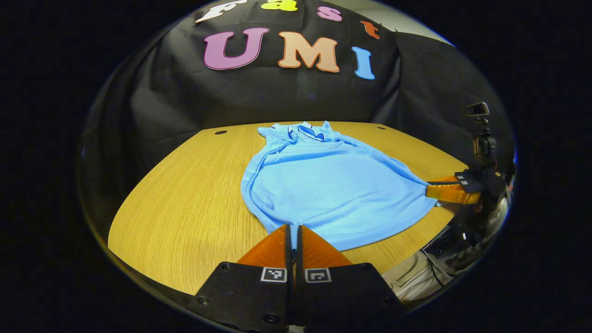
Does this frame include the shirt? Yes
